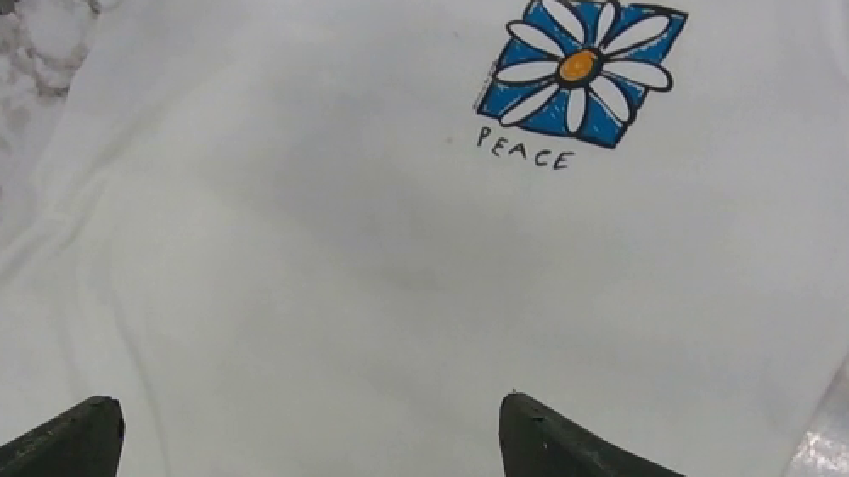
### In the real world, how wide is the flower emblem?
82 millimetres

### What's the z-distance of the white T-shirt from the camera?
355 millimetres

### How far does the flower emblem lie from the point of view of this shot?
317 millimetres

